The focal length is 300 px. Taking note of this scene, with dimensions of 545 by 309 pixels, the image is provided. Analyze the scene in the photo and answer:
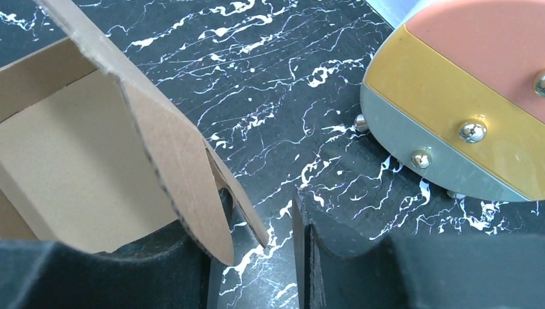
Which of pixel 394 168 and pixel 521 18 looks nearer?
pixel 521 18

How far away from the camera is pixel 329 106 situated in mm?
423

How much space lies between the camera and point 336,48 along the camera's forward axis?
0.466 metres

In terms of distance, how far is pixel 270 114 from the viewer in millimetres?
404

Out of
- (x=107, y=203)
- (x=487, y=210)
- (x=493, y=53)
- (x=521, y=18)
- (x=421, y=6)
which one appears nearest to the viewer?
(x=521, y=18)

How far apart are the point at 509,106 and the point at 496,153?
5.9cm

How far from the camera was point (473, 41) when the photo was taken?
228 mm

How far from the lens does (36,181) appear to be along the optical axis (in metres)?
0.326

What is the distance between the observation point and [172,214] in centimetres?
33.5

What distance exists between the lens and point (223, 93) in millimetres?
404

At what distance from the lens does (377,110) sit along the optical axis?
34.1 cm

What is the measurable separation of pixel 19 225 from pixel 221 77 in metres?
0.281

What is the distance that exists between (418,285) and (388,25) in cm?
55.8

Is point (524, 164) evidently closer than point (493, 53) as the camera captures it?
No

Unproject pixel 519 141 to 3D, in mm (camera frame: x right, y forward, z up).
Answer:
(222, 262, 12)

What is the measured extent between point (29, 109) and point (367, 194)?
1.405 ft

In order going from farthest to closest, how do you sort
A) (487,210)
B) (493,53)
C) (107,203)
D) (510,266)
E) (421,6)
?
(487,210) > (107,203) > (421,6) > (493,53) > (510,266)

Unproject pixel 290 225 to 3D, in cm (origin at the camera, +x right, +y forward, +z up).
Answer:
(2.2, 35.2, -8.5)

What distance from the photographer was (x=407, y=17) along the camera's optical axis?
258 millimetres

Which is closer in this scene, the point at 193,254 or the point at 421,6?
the point at 193,254

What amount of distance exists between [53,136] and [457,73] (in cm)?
42.9

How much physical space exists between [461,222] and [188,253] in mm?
421

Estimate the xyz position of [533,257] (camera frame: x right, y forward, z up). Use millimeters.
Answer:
(29, 32, -11)
